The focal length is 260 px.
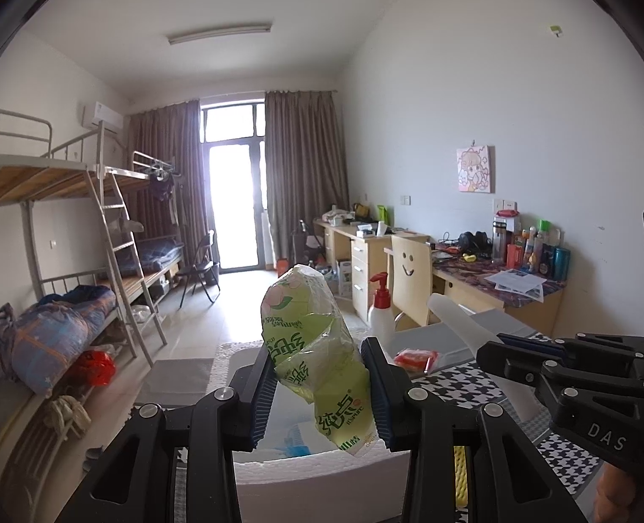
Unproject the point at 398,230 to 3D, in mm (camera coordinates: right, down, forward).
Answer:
(697, -285, 2288)

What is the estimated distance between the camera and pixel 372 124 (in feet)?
8.717

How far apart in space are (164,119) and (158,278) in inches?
94.92

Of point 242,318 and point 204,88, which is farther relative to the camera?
point 204,88

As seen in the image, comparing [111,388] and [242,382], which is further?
[111,388]

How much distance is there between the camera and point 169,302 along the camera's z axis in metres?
2.663

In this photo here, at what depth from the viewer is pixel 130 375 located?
1.339 meters

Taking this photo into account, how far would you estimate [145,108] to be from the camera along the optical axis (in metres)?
2.758

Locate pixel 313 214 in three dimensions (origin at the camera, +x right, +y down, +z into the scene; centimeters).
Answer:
(-11.5, -67.3, 373.4)

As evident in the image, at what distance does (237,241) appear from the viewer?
3715mm

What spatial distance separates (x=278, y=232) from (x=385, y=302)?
3395 mm

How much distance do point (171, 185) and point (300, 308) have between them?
3.021 meters

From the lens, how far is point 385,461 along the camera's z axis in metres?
0.122

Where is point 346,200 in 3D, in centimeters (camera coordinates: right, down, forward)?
(36.8, -90.9, 378.2)

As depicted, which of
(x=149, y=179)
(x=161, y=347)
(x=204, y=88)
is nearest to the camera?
(x=161, y=347)

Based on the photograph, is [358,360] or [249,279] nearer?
[358,360]

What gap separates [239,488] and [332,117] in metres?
4.096

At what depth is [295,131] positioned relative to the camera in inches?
134.93

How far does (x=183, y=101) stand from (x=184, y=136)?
2.004ft

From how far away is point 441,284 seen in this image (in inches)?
43.99

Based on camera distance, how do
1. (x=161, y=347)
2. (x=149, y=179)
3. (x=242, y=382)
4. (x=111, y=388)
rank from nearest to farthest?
1. (x=242, y=382)
2. (x=111, y=388)
3. (x=161, y=347)
4. (x=149, y=179)

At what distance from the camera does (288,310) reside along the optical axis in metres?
0.111

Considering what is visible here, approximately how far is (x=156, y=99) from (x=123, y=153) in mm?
947
